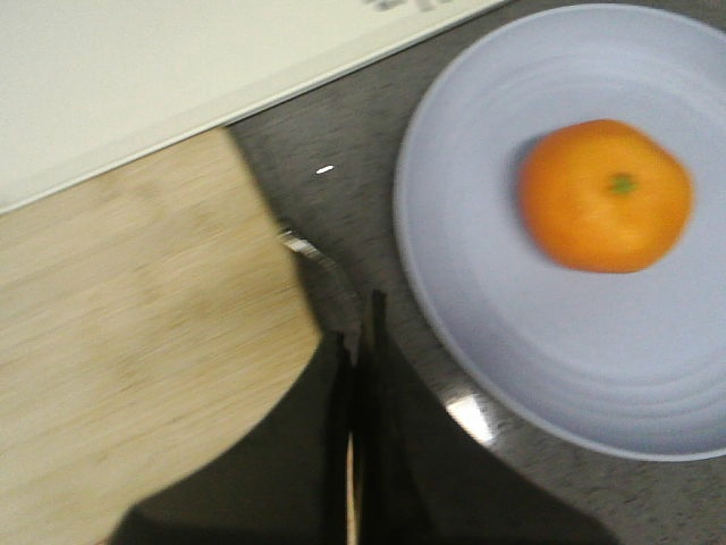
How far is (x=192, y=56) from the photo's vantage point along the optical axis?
1.014ft

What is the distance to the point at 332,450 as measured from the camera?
7.6 cm

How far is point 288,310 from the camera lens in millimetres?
273

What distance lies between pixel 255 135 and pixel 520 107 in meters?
0.146

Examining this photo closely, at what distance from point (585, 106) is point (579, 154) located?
83mm

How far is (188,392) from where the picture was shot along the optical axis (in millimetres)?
266

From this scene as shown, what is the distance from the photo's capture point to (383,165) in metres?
0.303

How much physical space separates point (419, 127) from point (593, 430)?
0.175 metres

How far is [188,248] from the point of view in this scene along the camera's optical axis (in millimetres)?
278

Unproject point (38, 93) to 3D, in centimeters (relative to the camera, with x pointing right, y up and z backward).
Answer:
(-17.8, 8.4, -30.6)

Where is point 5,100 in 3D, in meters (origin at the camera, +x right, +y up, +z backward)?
(-0.196, 0.080, -0.305)

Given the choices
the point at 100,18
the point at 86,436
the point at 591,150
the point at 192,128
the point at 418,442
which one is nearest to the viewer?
the point at 418,442

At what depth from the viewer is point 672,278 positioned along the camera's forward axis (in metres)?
0.292

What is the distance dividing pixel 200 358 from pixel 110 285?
5.7cm

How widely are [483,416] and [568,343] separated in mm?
57

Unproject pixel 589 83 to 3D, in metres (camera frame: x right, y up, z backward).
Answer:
(0.123, 0.090, -0.307)

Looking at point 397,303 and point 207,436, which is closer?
point 207,436

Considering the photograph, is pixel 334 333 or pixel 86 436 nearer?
pixel 334 333

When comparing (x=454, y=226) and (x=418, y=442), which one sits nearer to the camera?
(x=418, y=442)

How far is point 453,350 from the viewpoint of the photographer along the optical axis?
0.934ft

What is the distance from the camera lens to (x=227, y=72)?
0.307 metres

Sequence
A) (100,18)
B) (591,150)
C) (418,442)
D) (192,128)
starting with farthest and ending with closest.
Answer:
1. (100,18)
2. (192,128)
3. (591,150)
4. (418,442)

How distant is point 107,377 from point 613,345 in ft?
0.821
